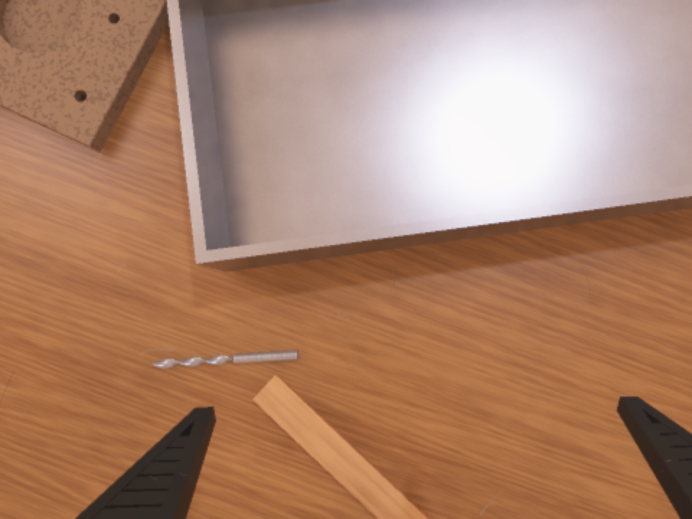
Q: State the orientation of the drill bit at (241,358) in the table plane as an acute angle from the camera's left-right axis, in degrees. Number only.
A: 3
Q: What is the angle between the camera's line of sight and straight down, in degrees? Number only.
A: 6
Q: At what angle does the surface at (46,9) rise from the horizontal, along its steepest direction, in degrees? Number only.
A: 0
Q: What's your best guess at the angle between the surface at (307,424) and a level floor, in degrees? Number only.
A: 0
